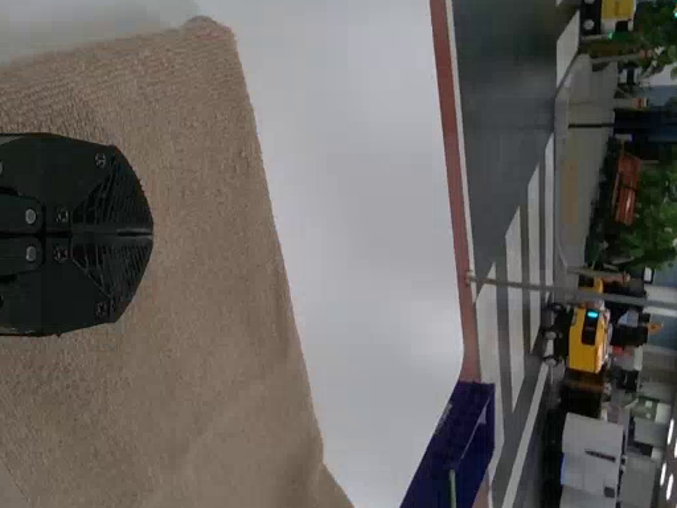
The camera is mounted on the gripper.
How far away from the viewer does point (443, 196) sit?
61.0 centimetres
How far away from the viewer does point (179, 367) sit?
25.0 centimetres
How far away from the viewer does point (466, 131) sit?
332.8 centimetres
